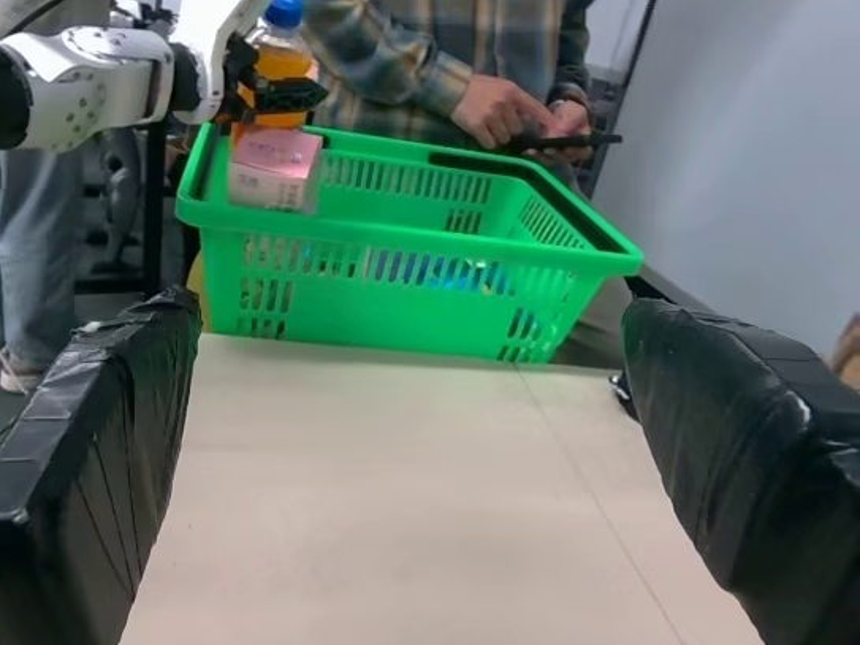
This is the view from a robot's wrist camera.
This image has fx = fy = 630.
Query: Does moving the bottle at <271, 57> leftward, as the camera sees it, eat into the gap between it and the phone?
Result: No
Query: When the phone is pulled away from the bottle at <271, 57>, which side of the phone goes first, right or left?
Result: Right
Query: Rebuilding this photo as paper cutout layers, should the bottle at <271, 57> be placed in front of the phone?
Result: Yes
